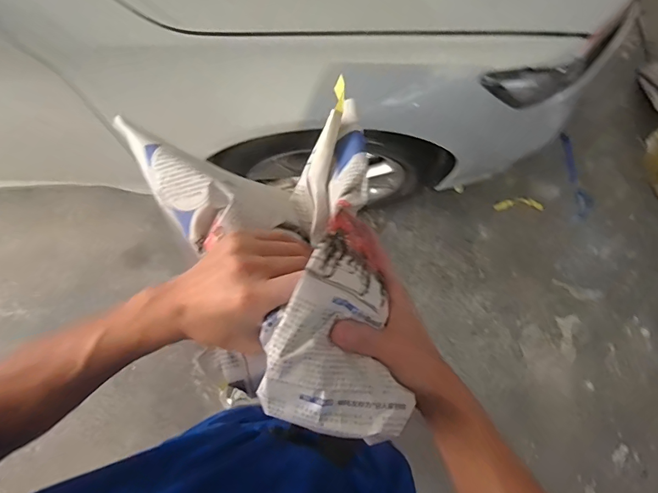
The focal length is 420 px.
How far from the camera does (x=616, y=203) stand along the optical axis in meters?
1.550

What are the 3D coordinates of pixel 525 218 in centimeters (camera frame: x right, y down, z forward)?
(71.9, -10.2, 155.4)

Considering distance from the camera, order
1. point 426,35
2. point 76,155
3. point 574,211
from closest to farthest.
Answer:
point 426,35
point 76,155
point 574,211

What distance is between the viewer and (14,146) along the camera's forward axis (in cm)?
120.8

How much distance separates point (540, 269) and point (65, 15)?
1510mm

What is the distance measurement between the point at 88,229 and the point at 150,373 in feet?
1.882

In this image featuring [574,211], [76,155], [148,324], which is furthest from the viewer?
[574,211]

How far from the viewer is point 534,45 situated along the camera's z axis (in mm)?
858

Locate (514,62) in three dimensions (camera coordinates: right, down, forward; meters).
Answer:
(0.385, -0.382, 0.882)

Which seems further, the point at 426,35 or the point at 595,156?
the point at 595,156

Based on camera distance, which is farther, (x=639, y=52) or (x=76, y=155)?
(x=639, y=52)

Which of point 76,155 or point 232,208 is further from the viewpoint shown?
point 76,155

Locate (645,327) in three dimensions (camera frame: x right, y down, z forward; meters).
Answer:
(1.144, 0.293, 1.533)

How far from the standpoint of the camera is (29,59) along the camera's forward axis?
929 millimetres

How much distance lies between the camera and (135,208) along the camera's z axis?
1536 millimetres

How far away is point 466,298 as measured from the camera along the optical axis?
1.481 meters

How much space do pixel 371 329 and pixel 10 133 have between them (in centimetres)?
128.1

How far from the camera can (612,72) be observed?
64.07 inches

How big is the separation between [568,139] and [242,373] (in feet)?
5.666

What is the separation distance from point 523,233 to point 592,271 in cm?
25.6

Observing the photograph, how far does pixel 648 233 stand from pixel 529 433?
2.675ft

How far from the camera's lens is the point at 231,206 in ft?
1.144

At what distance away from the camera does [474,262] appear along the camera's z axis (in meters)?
1.515
